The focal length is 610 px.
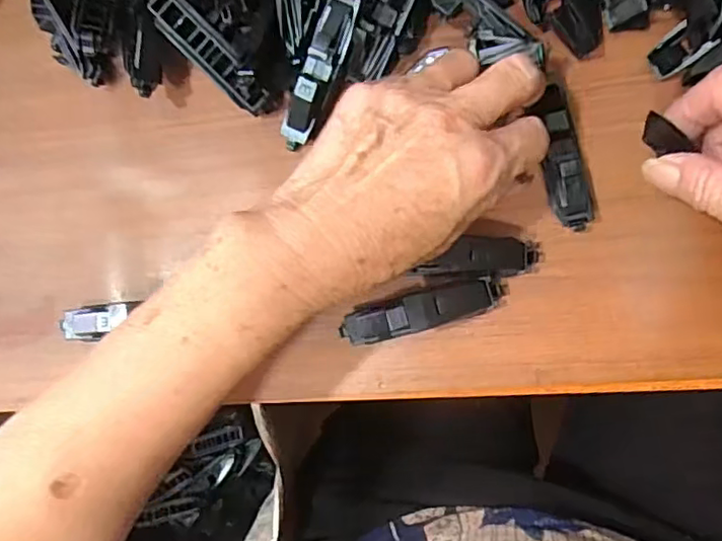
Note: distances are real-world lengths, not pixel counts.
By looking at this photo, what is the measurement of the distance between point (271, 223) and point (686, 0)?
0.710 ft

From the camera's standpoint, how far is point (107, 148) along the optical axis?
347mm

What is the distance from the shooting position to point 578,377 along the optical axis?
0.301 metres

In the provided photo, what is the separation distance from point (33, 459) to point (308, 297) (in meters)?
0.114

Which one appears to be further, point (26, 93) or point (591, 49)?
point (26, 93)

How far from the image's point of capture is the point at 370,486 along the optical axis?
17.56 inches

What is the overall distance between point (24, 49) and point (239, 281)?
231mm

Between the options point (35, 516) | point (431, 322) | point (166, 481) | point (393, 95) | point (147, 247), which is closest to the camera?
point (35, 516)

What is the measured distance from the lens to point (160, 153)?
34.5 cm

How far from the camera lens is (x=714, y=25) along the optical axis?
28.0 centimetres

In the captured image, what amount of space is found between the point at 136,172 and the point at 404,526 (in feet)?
0.906

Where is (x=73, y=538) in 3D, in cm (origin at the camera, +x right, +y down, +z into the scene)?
(-10.4, 9.7, 22.1)

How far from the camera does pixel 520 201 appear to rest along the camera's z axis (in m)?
0.310

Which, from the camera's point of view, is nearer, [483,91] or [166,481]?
[483,91]

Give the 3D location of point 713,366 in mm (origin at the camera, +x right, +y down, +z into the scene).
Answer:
(168, 46, 291)

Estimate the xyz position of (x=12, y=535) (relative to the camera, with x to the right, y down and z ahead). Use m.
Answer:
(-0.120, 0.091, 0.209)

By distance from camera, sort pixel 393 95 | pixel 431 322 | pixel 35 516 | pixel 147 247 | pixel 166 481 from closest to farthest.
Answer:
1. pixel 35 516
2. pixel 393 95
3. pixel 431 322
4. pixel 147 247
5. pixel 166 481

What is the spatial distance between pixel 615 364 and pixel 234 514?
46.8 centimetres

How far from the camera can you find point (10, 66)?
35.8 centimetres

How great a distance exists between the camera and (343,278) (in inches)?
9.53

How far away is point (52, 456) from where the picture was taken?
21.7 centimetres

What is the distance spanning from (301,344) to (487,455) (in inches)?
8.82

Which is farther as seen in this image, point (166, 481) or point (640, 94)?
point (166, 481)
